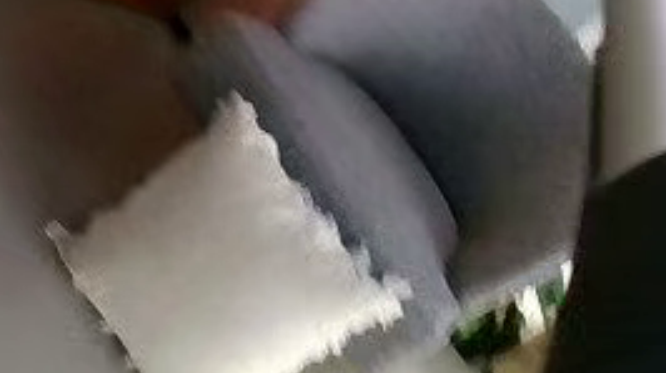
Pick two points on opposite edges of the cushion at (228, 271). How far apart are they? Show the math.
Physical span ≈ 38.0 cm
Edges: (155, 173), (300, 368)
Span in the image = √((300 - 155)² + (368 - 173)²) = 243 px
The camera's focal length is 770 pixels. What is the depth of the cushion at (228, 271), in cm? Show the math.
Depth = focal length · physical span / span in the image = 770 · 38.0 / 243 = 120.4 cm
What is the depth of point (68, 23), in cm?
167.2
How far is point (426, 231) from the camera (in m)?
1.416
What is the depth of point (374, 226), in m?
1.253
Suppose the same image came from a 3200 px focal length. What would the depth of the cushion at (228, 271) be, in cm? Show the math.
Depth = focal length · physical span / span in the image = 3200 · 38.0 / 243 = 500.4 cm
